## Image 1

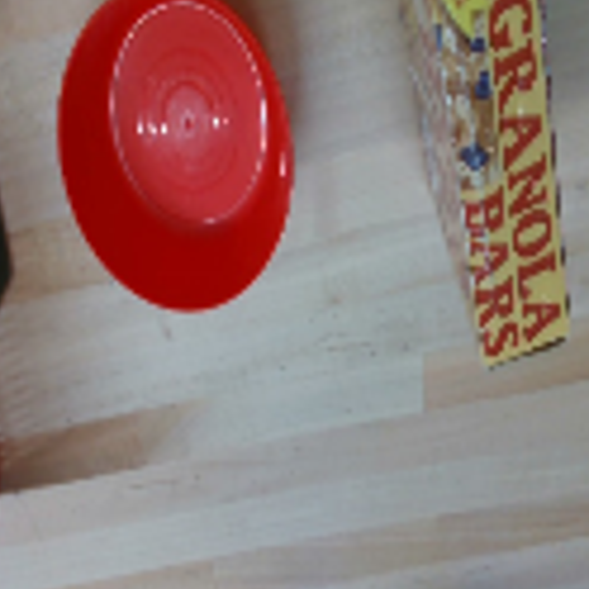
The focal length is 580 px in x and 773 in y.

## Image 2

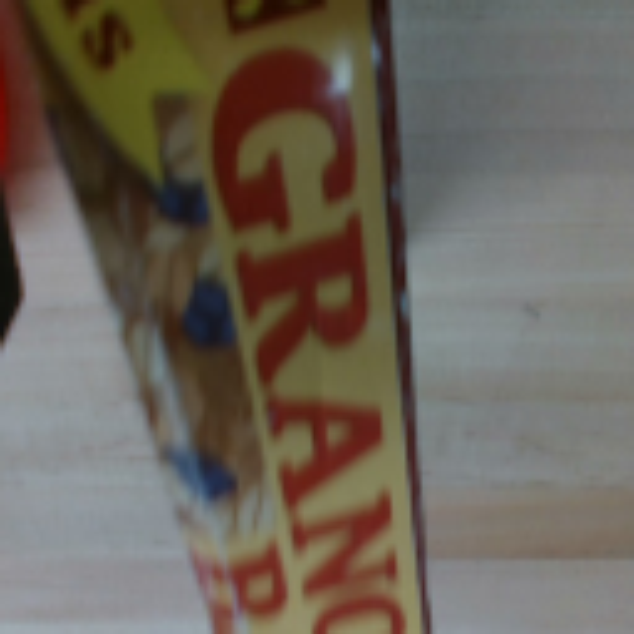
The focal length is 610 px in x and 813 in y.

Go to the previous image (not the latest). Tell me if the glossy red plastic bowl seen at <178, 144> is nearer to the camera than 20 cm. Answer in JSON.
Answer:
{"estimate": false}
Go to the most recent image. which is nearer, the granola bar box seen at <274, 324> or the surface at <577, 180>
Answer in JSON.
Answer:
{"estimate": "granola bar box seen at <274, 324>"}
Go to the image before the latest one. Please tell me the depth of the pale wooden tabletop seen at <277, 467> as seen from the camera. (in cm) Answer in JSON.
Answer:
{"estimate_cm": 42.8}
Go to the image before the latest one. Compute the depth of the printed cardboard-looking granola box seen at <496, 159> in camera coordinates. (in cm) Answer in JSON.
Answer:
{"estimate_cm": 21.6}
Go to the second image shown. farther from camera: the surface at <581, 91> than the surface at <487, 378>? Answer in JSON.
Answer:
{"estimate": false}
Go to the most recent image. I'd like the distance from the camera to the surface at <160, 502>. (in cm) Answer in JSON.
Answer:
{"estimate_cm": 27.3}
